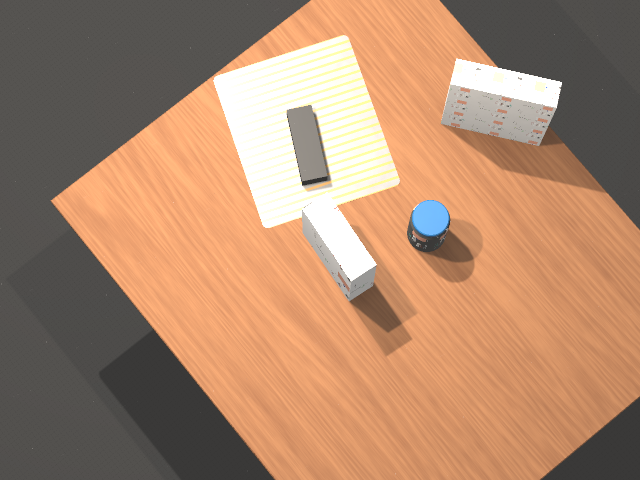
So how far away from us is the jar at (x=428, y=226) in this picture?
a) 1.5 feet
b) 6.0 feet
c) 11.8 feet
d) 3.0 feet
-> c) 11.8 feet
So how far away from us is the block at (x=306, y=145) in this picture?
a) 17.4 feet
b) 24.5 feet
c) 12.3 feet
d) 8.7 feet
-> c) 12.3 feet
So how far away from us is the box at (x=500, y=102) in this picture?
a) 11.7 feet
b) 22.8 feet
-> a) 11.7 feet
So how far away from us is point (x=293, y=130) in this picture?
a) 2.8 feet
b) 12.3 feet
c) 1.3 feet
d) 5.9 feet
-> b) 12.3 feet
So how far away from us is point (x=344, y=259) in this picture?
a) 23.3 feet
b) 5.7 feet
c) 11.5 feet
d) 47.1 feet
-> c) 11.5 feet
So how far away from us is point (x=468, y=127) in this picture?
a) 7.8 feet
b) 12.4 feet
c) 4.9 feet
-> b) 12.4 feet
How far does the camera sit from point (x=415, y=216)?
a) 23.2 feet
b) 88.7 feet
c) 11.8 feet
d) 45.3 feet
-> c) 11.8 feet
